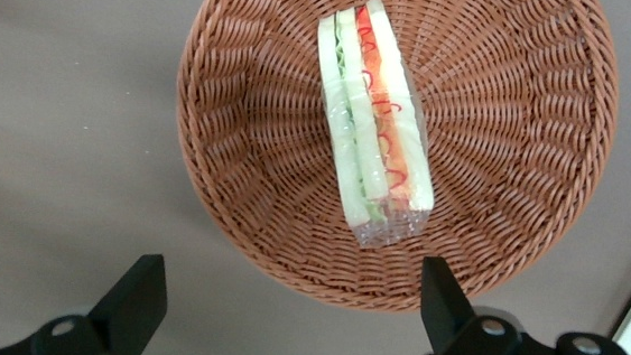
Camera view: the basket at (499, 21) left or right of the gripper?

For the basket at (499, 21), it's right.

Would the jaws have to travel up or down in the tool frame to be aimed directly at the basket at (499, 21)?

Shift up.

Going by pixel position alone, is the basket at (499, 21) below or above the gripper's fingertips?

The basket at (499, 21) appears above the gripper's fingertips in the photo.

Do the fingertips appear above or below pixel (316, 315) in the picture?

In the picture, the fingertips are above pixel (316, 315).

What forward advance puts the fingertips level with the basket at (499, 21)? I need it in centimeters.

16.9 centimeters forward.

